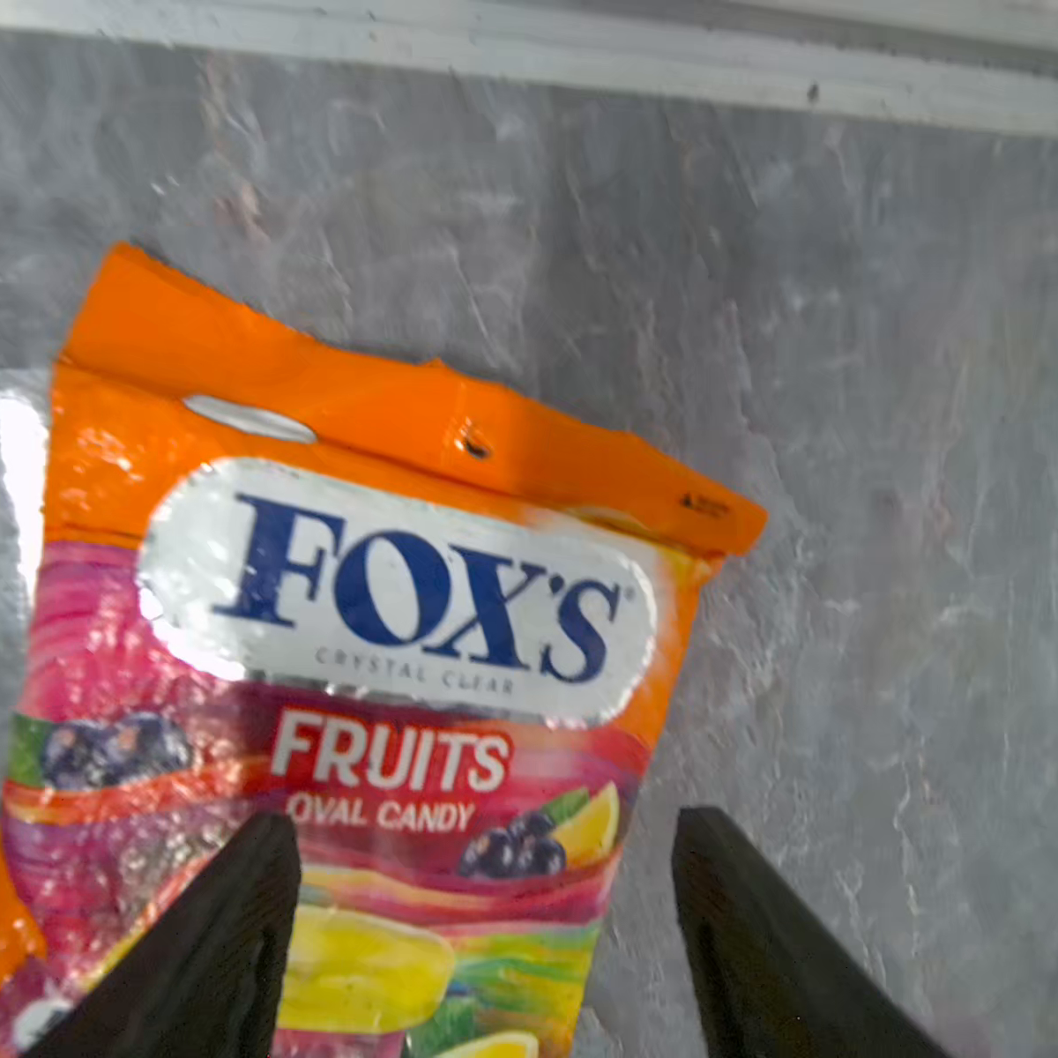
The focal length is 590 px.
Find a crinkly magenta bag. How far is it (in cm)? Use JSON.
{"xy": [371, 578], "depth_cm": 10.6}
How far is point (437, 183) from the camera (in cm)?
11.9
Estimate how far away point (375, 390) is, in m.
0.11
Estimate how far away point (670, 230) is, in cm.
13.3
